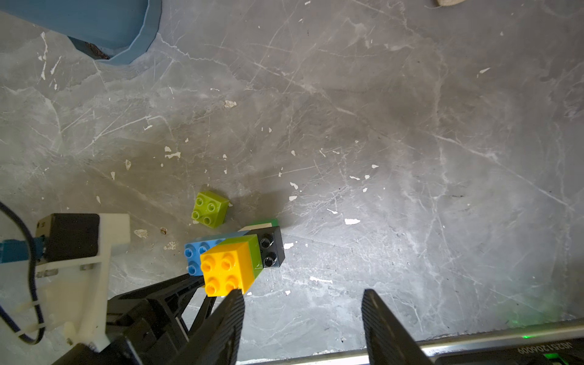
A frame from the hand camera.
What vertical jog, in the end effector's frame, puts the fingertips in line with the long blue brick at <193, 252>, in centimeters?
Move 5.5 cm down.

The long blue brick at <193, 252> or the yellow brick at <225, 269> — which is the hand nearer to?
The answer is the yellow brick.

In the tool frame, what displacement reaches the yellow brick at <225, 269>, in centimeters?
Go 5.5 cm left, 3.2 cm down and 4.5 cm forward.

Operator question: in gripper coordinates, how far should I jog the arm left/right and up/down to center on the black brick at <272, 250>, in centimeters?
In the gripper's own frame, pointing the fingers straight at the black brick at <272, 250> calls for a shift of 2.6 cm left and 4.9 cm down.

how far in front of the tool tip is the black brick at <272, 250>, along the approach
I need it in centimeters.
Approx. 8.0 cm.

